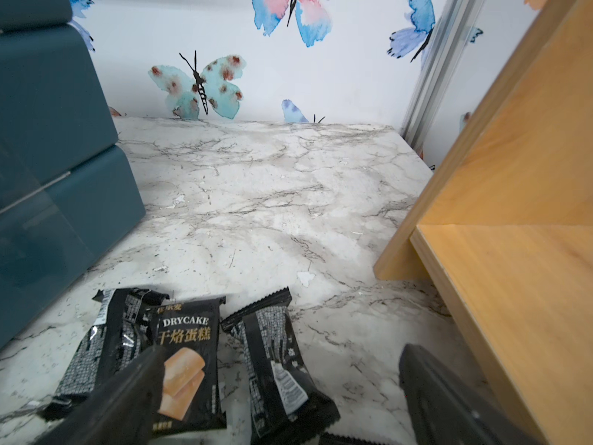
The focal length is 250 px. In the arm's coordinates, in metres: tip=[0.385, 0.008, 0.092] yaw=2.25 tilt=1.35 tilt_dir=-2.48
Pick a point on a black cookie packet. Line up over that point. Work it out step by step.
Black cookie packet: pixel (185, 323)
Going straight down, the gripper lands at: (271, 418)
Offset right in the image ~ -0.057 m
Offset up in the image ~ 0.044 m
Image right, in the arm's axes = (cos(yaw), sin(yaw)) = (cos(2.25), sin(2.25)) = (-0.628, 0.778)
Image up, in the arm's axes = (-sin(yaw), cos(yaw)) = (-0.778, -0.628)
Move = offset right * image right + offset up * image up = -0.057 * (-0.628, 0.778) + 0.044 * (-0.778, -0.628) = (0.002, -0.072) m
Target = tip + move = (0.385, 0.008) + (0.002, -0.072) = (0.387, -0.064) m
Distance to move = sqrt(0.002**2 + (-0.072)**2) = 0.072 m
Lined up already (within 0.02 m)? 0.072 >= 0.02, so no
